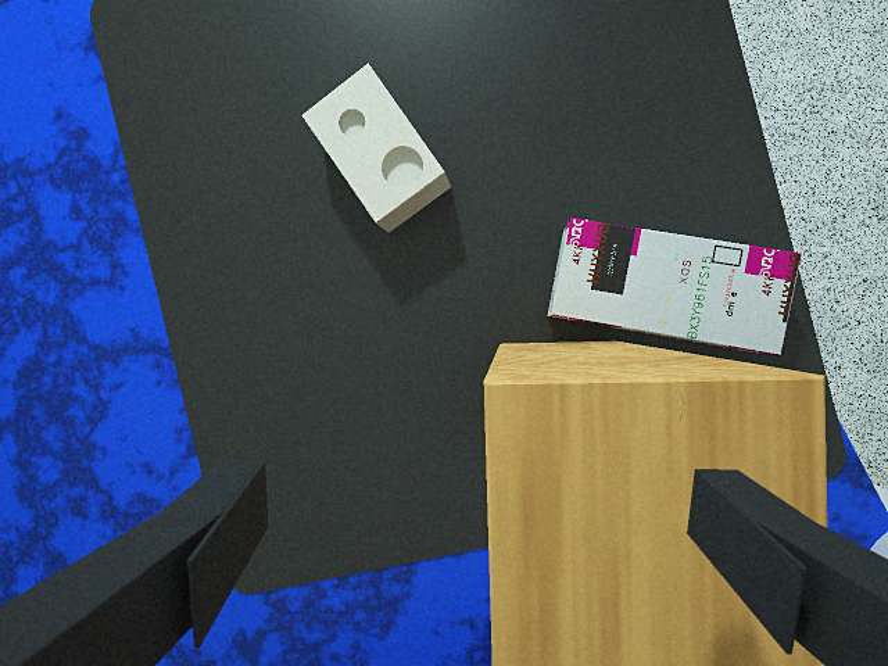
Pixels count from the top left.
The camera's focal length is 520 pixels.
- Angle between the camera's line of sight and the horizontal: 83 deg
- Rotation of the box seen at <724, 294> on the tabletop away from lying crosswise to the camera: 10 deg
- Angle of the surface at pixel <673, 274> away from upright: 90 deg
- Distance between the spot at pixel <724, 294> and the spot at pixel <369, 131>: 10 inches
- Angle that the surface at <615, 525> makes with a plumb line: 90 deg
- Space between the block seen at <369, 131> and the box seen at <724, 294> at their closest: 3 inches
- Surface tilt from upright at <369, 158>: 90 deg
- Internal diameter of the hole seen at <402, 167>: 1 inch
